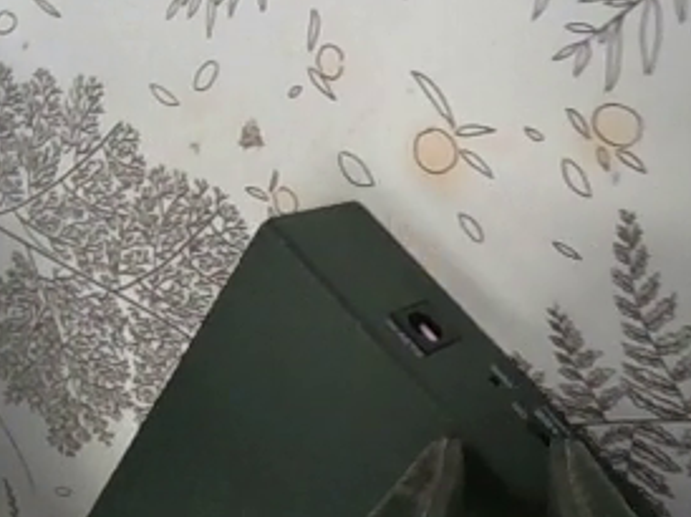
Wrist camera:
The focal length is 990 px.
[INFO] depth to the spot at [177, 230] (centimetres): 21
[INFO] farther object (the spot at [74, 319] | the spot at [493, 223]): spot at [74, 319]
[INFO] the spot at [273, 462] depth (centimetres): 18
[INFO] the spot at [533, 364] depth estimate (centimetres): 17
